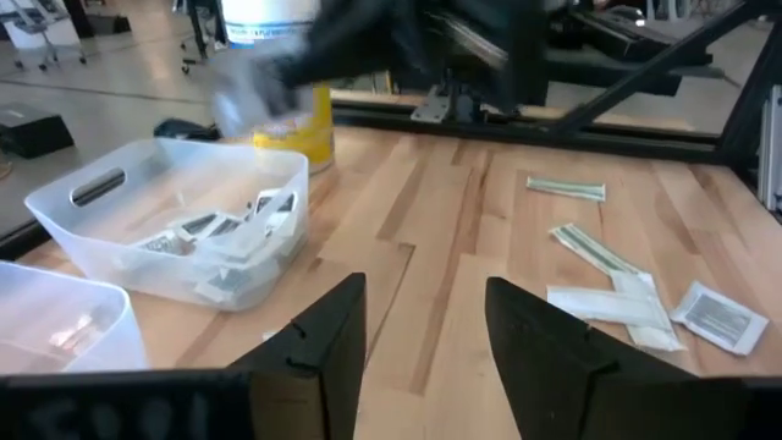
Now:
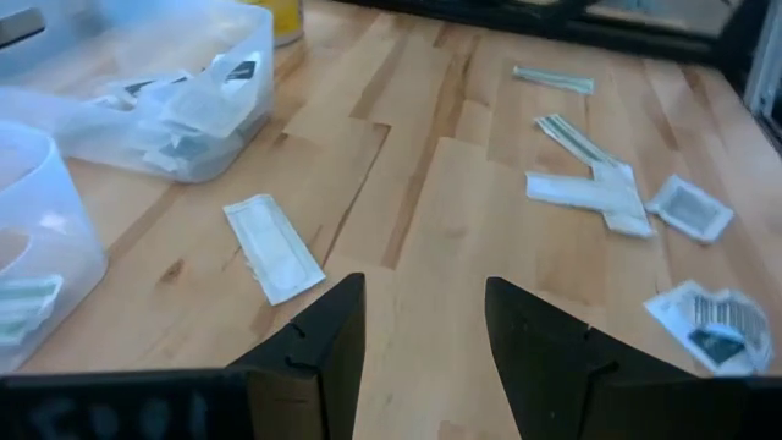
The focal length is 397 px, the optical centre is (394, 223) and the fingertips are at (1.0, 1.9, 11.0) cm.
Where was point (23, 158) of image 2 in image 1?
[103, 314]
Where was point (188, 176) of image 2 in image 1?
[233, 306]
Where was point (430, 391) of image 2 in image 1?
out of view
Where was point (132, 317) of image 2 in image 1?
out of view
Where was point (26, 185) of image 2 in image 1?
[104, 341]
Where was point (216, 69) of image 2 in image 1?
[261, 206]
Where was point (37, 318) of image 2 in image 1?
out of view
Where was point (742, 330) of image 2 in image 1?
out of view
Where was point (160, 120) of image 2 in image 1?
[211, 256]
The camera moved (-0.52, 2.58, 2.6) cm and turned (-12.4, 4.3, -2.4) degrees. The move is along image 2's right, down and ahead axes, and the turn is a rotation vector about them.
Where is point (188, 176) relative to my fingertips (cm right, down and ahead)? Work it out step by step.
Match in image 1: (233, 306)
Lens distortion: small
Corrected for the turn = (233, 306) rotated by (12.4, -4.3, 2.4) degrees = (199, 213)
Disparity in y = 213 - 176 = 37 px
Pixels from centre = 213 - 223 = -10 px
Depth = (focal length × move down - pixels from centre × move ahead) / disparity = (397 × 2.58 - (-10) × 2.6) / 37 = (1024.26 - (-26)) / 37 = 1050.26 / 37 = 28.4 cm
Right of the camera = (x - centre x) × depth / focal length = (188 - 394) × 28.4 / 397 = -14.7 cm
Down from the camera = (y - centre y) × depth / focal length = (176 - 223) × 28.4 / 397 = -3.4 cm
Offset = (right, down, depth) - fingertips = (-14.7, -3.4, 28.4) - (1.0, 1.9, 11.0) = (-15.7, -5.3, 17.4) cm
Would the fingertips close on that exact spot? no
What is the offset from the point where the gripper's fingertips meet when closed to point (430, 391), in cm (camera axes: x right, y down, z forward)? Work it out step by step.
Match in image 1: out of view, so can't triangulate
Depth by eye ≈ 19.9 cm
Right of the camera = (x - centre x) × depth / focal length = (430 - 394) × 19.9 / 397 = 1.8 cm
Down from the camera = (y - centre y) × depth / focal length = (391 - 223) × 19.9 / 397 = 8.4 cm
Offset = (right, down, depth) - fingertips = (1.8, 8.4, 19.9) - (1.0, 1.9, 11.0) = (0.8, 6.5, 8.9) cm
Would the fingertips close on that exact spot? no
